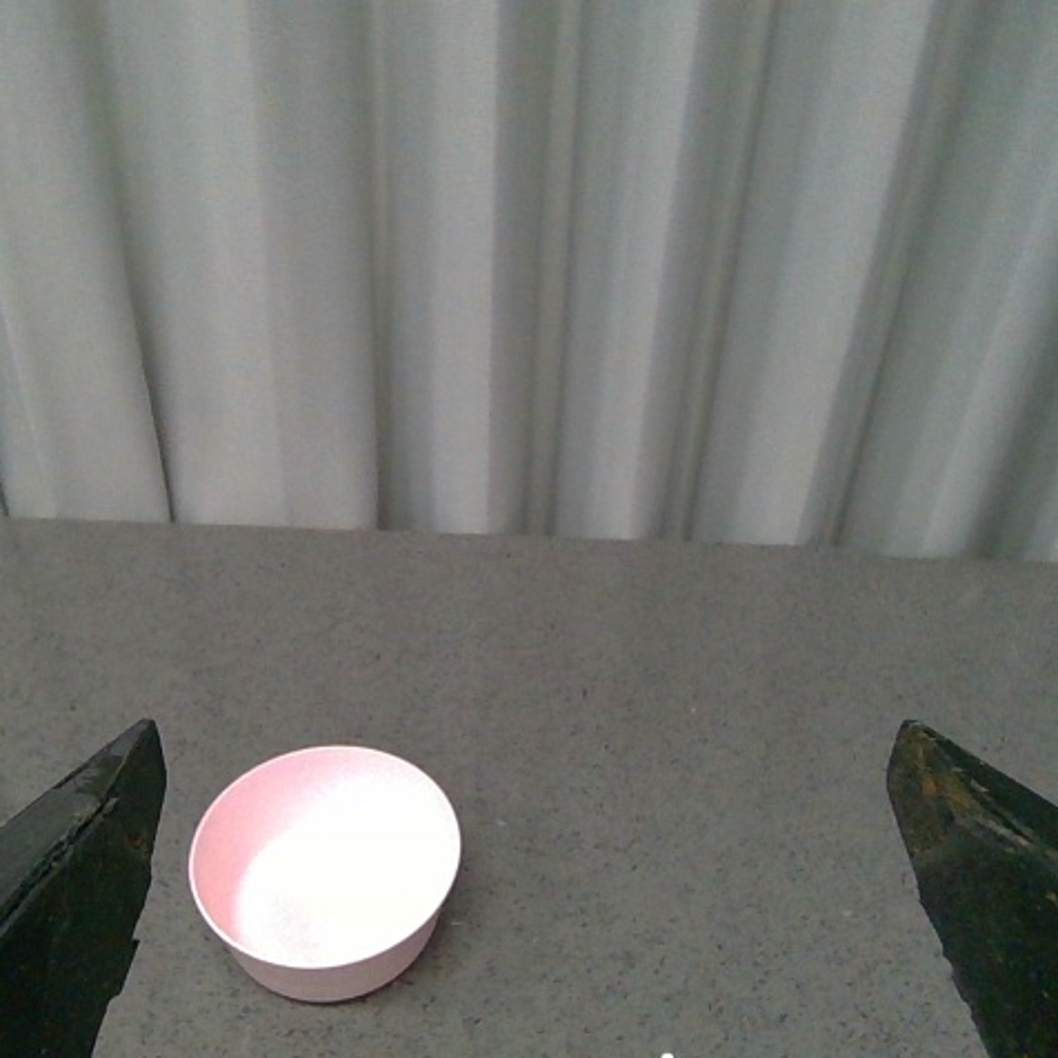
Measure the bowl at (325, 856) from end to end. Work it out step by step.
Real span ≈ 12.1 cm
Opposite edges: (236, 958), (422, 772)
Span in pixels = √((422 - 236)² + (958 - 772)²) = 263 px
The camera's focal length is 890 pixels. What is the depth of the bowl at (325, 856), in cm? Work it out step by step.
Depth = focal length · real span / span in pixels = 890 · 12.1 / 263 = 40.9 cm
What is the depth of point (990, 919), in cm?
8.3
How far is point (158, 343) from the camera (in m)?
0.666
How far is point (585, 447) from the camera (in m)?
0.716
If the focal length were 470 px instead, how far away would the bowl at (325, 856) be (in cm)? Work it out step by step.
Depth = focal length · real span / span in pixels = 470 · 12.1 / 263 = 21.6 cm
